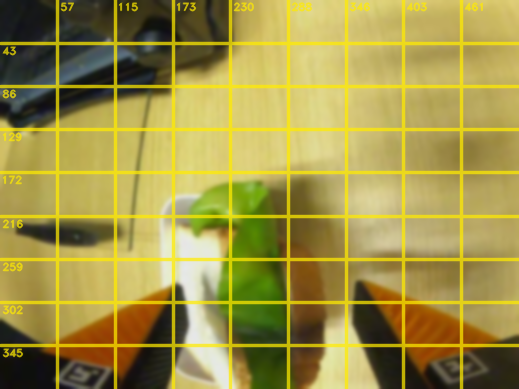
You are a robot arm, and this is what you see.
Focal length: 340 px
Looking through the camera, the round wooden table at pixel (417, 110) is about 20 cm away.
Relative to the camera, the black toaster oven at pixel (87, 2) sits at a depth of 14 cm.
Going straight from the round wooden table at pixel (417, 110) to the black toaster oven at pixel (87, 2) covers 22 cm.
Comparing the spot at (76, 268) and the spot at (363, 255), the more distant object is the spot at (76, 268).
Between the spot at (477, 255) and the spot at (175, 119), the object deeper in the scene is the spot at (175, 119).
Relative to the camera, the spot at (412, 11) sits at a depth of 21 cm.
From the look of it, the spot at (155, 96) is 29 cm from the camera.
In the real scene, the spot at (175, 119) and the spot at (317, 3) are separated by 17 cm, point to point.
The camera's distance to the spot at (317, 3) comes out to 24 cm.
